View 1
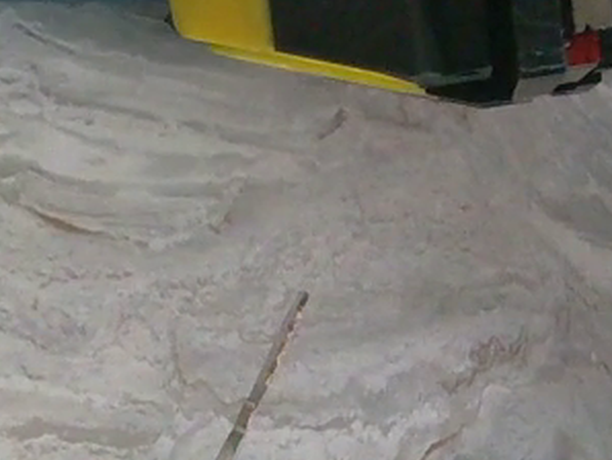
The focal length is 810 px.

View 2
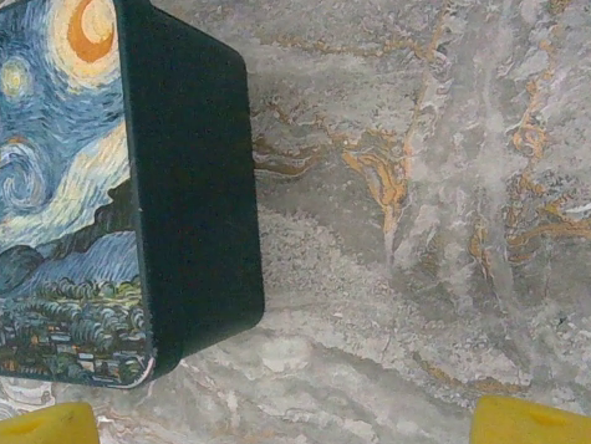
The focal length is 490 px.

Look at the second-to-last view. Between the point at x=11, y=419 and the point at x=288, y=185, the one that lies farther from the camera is the point at x=288, y=185.
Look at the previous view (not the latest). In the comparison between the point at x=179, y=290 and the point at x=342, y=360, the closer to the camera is the point at x=179, y=290.
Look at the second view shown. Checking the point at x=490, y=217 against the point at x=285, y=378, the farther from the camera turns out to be the point at x=285, y=378.
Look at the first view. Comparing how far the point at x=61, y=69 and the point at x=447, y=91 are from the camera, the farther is the point at x=61, y=69.
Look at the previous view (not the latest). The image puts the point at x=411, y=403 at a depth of 314 millimetres.
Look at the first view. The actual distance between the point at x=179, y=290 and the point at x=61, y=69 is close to 76 millimetres.
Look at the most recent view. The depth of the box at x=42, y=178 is 158 millimetres.
